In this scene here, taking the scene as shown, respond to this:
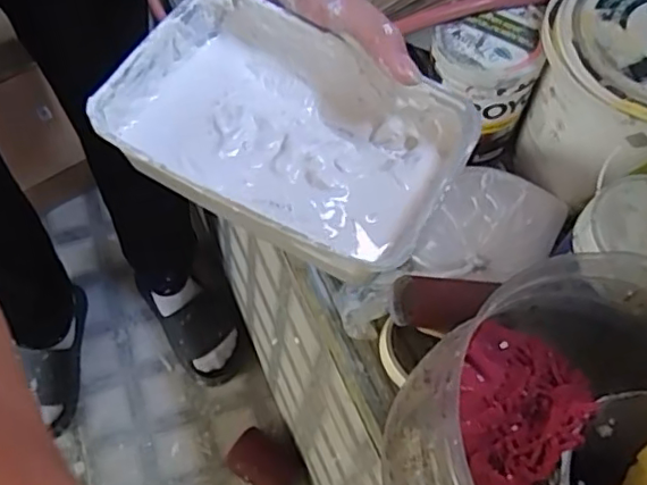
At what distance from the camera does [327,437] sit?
0.791 m

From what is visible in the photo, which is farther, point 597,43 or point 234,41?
point 597,43

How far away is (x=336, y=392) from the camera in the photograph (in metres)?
0.654

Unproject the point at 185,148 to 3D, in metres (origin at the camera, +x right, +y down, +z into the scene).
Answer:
(-0.071, -0.048, 0.326)

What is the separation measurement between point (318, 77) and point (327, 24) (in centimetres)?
3.3

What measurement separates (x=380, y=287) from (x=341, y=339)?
0.064 m

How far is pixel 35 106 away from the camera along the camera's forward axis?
118.9 centimetres

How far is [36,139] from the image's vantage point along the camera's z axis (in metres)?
1.189

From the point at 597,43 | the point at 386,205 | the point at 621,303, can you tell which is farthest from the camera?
the point at 597,43

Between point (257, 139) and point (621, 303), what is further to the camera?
point (621, 303)

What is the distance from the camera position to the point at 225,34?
360 millimetres

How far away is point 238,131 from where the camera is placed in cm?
33.0

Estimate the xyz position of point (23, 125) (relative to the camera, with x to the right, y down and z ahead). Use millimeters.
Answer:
(-561, -218, 1171)

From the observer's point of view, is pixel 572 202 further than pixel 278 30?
Yes

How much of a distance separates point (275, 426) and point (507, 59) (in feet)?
2.407

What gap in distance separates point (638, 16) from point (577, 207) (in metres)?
0.187

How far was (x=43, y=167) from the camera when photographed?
1.194 meters

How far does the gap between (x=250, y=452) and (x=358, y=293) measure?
0.527 metres

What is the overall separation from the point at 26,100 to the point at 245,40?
0.983 m

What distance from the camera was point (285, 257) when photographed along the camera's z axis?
2.220 feet

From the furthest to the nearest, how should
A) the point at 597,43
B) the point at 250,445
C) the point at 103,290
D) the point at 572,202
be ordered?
the point at 103,290, the point at 250,445, the point at 572,202, the point at 597,43

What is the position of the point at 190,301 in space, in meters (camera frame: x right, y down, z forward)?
(-0.232, 0.102, 1.104)

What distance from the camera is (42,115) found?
3.921 ft
